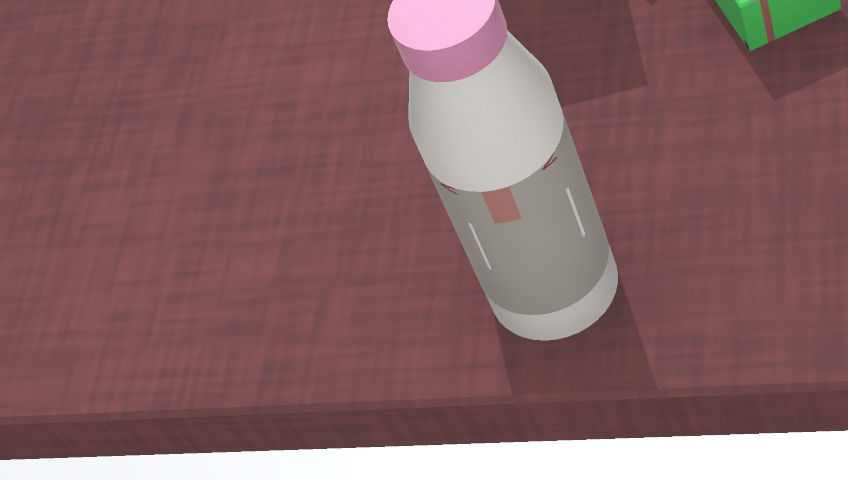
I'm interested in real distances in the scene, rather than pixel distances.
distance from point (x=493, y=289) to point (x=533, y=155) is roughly 0.07 m
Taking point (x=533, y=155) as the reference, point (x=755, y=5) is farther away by 0.10 m.
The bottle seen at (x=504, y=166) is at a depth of 0.50 m.
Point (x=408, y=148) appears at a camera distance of 0.63 m.
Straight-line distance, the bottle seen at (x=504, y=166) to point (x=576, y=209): 0.04 m.
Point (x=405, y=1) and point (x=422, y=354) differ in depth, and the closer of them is point (x=405, y=1).
